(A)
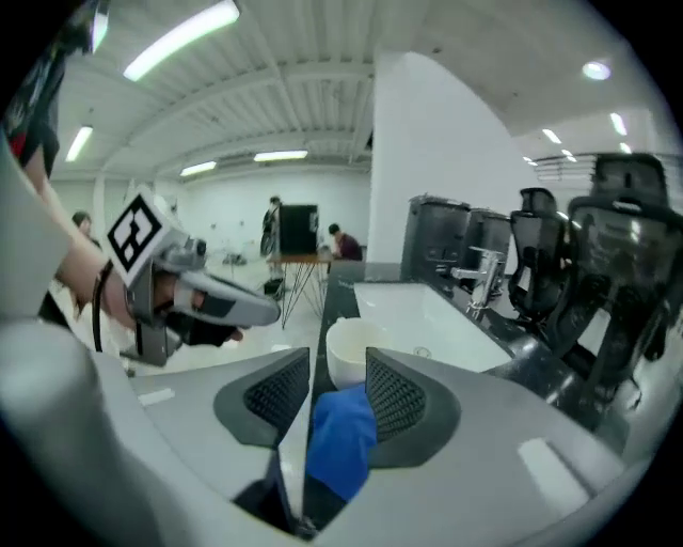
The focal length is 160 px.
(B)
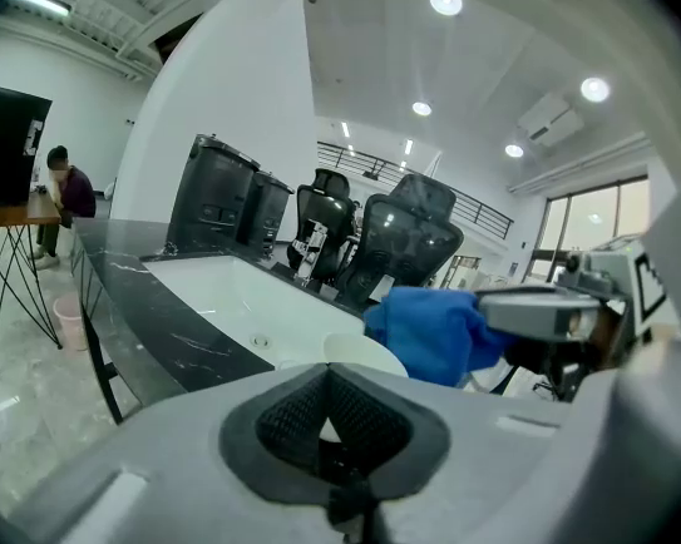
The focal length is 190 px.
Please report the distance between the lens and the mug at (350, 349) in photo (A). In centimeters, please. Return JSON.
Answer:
{"answer_cm": 21}
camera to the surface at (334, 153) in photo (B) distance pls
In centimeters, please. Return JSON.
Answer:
{"answer_cm": 582}
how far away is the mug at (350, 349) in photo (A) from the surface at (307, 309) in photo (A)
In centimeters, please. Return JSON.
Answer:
{"answer_cm": 194}
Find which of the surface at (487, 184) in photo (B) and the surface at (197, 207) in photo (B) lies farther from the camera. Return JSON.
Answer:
{"answer": "surface at (487, 184) in photo (B)"}
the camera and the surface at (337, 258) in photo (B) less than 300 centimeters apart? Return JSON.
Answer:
{"answer": true}
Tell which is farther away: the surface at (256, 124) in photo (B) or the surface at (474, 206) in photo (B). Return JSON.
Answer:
{"answer": "surface at (474, 206) in photo (B)"}
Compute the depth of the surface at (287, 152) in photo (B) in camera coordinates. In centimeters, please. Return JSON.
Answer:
{"answer_cm": 244}
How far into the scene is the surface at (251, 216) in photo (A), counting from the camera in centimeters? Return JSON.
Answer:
{"answer_cm": 400}
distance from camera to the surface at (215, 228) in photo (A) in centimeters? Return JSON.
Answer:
{"answer_cm": 396}
